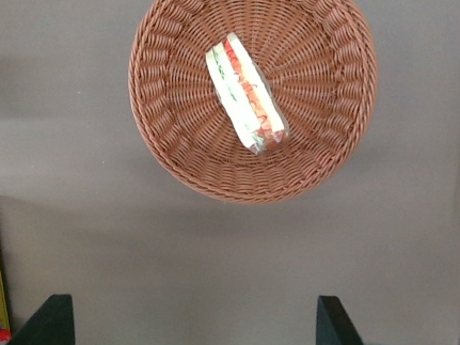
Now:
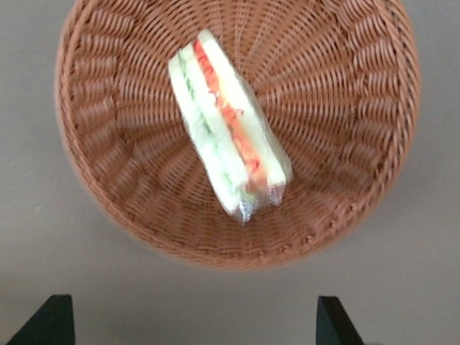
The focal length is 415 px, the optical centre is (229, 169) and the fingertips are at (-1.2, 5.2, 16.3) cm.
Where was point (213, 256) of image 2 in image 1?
[232, 194]
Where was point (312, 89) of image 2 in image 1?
[305, 76]
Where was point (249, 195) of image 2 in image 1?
[260, 137]
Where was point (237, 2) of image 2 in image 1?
[254, 14]
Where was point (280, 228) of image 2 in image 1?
[280, 176]
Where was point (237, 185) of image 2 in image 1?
[252, 131]
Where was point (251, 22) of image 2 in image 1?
[263, 28]
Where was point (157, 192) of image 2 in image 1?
[192, 150]
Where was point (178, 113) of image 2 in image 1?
[211, 90]
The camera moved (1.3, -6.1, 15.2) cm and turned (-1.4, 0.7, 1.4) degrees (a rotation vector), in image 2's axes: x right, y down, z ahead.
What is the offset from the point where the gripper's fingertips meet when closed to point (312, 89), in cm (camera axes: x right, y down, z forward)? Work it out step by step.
Match in image 1: (305, 76)
Lens distortion: small
Corrected for the turn = (305, 76) rotated by (1.4, -0.7, -1.4) degrees = (298, 64)
Disparity in y = 64 - 89 = -25 px
Pixels from centre = 64 - 169 = -105 px
Depth = (focal length * move down - pixels from centre * move ahead) / disparity = (415 * (-6.1) - (-105) * 15.2) / (-25) = (-2531.5 - (-1596)) / (-25) = -935.5 / (-25) = 37.4 cm
Right of the camera = (x - centre x) * depth / focal length = (312 - 229) * 37.4 / 415 = 7.5 cm
Down from the camera = (y - centre y) * depth / focal length = (89 - 169) * 37.4 / 415 = -7.2 cm
From the fingertips = (right, down, depth) - fingertips = (7.5, -7.2, 37.4) - (-1.2, 5.2, 16.3) = (8.7, -12.4, 21.1) cm
If I closed now, would that point be between the fingertips? no
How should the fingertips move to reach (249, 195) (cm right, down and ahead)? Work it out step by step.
Match in image 1: (260, 137)
Lens distortion: small
Corrected for the turn = (260, 137) rotated by (1.4, -0.7, -1.4) degrees = (254, 126)
Disparity in y = 126 - 195 = -69 px
Pixels from centre = 126 - 169 = -43 px
Depth = (focal length * move down - pixels from centre * move ahead) / disparity = (415 * (-6.1) - (-43) * 15.2) / (-69) = (-2531.5 - (-653.6)) / (-69) = -1877.9 / (-69) = 27.2 cm
Right of the camera = (x - centre x) * depth / focal length = (249 - 229) * 27.2 / 415 = 1.3 cm
Down from the camera = (y - centre y) * depth / focal length = (195 - 169) * 27.2 / 415 = 1.7 cm
From the fingertips = (right, down, depth) - fingertips = (1.3, 1.7, 27.2) - (-1.2, 5.2, 16.3) = (2.5, -3.5, 10.9) cm
If I closed now, would that point be between the fingertips? no
